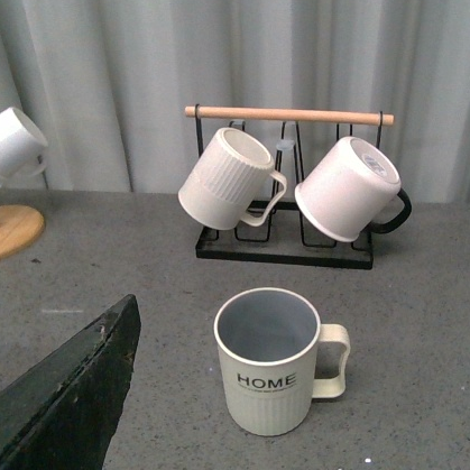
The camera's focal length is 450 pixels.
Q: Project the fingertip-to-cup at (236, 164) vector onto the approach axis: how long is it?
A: That'd be 36.5 centimetres.
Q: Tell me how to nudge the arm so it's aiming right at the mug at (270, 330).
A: Approximately 1.5 centimetres to the left and 23.2 centimetres down.
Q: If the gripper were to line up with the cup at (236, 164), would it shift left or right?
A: Left, no doubt.
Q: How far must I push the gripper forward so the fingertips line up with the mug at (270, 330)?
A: Close to 22.0 centimetres.
